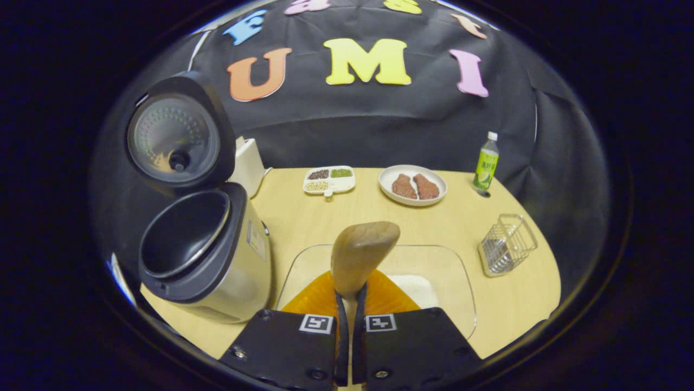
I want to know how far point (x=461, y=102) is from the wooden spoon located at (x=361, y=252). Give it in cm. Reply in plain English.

Roughly 85.0 cm.

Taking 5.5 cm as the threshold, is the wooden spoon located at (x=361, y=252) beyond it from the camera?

yes

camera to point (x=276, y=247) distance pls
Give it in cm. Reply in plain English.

Somewhere near 34.2 cm.

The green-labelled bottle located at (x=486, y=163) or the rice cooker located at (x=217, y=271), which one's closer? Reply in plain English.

The rice cooker is in front.

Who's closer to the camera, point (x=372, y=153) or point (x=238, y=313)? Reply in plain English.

Pretty sure it's point (x=238, y=313).

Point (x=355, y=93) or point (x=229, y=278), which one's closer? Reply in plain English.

Should be point (x=229, y=278).

